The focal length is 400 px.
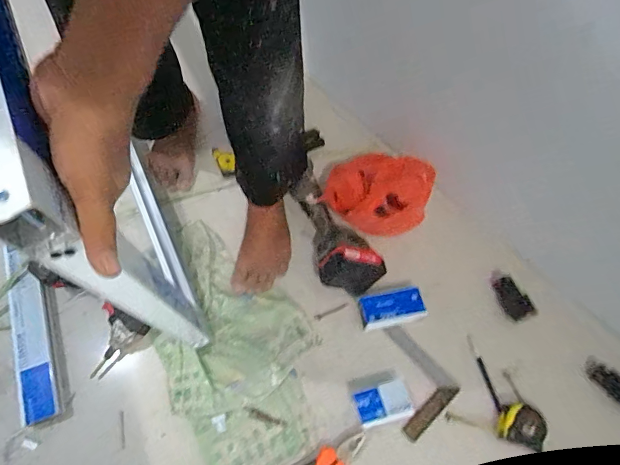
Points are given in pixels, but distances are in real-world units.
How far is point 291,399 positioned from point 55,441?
421 mm

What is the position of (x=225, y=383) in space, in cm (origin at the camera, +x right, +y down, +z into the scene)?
(-15.4, 27.4, 71.2)

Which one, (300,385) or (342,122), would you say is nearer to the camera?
(300,385)

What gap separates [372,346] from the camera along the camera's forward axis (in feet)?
2.516

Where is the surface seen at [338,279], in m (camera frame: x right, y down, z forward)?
(0.050, 0.086, 0.725)

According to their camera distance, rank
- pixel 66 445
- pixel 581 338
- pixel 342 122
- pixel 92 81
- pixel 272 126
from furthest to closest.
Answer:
pixel 342 122
pixel 581 338
pixel 66 445
pixel 272 126
pixel 92 81

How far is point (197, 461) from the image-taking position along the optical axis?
0.666m

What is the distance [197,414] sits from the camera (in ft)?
2.258

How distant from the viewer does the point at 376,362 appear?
2.449 ft

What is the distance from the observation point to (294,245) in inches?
33.65

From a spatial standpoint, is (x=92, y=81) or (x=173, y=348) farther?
(x=173, y=348)

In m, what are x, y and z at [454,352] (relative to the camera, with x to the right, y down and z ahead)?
(0.268, 0.224, 0.768)

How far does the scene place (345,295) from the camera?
31.82 inches

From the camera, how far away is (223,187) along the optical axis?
0.892 m

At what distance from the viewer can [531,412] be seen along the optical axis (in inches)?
27.57

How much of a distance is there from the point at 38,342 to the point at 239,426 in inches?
15.91

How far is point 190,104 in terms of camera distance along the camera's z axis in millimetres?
881

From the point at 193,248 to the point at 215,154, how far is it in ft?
0.772

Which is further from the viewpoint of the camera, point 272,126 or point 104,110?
point 272,126

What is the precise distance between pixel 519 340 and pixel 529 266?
0.147 metres

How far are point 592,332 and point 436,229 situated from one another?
0.324m

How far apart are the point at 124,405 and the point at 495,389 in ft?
2.191

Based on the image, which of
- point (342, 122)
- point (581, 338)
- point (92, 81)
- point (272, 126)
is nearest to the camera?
point (92, 81)
